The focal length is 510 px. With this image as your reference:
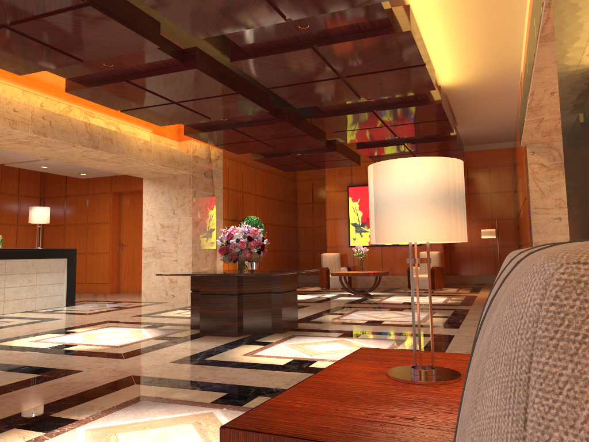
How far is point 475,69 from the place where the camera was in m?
9.08

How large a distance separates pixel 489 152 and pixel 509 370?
16253mm

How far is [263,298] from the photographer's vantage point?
247 inches

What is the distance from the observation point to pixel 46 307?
9722 millimetres

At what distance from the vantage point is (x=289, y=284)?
650cm

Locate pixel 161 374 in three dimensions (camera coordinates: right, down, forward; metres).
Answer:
(-1.09, 1.42, 4.18)

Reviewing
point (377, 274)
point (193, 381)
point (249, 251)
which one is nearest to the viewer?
point (193, 381)

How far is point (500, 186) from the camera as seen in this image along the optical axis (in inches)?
596

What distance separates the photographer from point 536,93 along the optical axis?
19.1 feet

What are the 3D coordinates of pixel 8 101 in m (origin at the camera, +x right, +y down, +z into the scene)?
(-3.93, -1.36, 6.99)

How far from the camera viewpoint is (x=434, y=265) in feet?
42.4

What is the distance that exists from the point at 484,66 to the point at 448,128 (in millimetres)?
1273

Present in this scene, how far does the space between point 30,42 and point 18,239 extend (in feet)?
32.0

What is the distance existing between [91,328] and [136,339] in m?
1.40

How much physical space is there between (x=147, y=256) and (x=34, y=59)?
6086 millimetres

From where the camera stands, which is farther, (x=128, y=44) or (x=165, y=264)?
(x=165, y=264)

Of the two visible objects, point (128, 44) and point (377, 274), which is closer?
point (128, 44)

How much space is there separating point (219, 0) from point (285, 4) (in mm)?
612

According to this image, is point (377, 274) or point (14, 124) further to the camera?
point (377, 274)

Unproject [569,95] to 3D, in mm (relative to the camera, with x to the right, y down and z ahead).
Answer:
(1426, -542, 2640)

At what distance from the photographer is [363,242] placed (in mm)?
14254

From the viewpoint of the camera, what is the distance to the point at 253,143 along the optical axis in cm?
1063

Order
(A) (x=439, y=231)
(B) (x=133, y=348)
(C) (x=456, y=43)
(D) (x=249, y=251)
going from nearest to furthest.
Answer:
(A) (x=439, y=231)
(B) (x=133, y=348)
(D) (x=249, y=251)
(C) (x=456, y=43)
